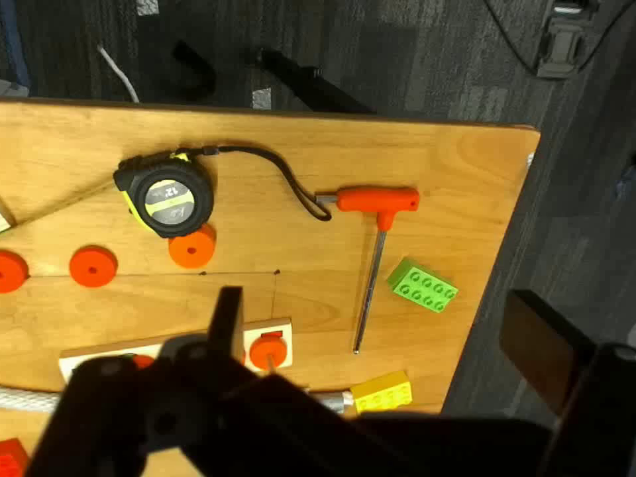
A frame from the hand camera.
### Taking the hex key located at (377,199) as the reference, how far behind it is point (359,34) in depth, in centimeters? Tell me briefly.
Looks like 83.1 centimeters.

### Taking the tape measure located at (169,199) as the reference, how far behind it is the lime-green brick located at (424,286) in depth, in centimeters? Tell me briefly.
Looks like 13.3 centimeters.

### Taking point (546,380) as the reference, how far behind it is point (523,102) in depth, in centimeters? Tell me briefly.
Looks like 135.0 centimeters.

